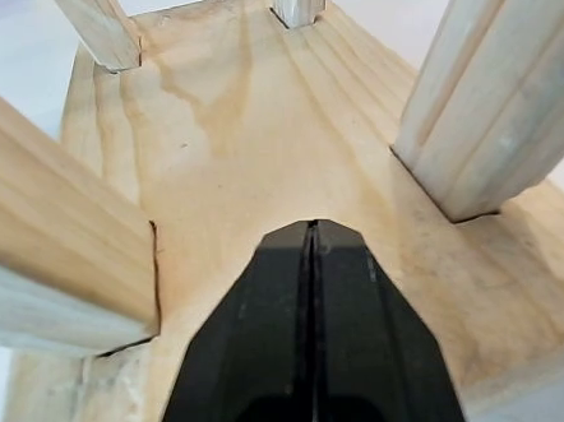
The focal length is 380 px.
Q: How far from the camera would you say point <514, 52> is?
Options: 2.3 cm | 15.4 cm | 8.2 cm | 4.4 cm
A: 8.2 cm
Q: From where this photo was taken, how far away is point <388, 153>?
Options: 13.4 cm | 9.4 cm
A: 13.4 cm
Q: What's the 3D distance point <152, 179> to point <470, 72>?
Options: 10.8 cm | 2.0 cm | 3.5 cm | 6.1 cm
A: 10.8 cm
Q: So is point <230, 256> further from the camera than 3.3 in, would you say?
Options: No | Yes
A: Yes
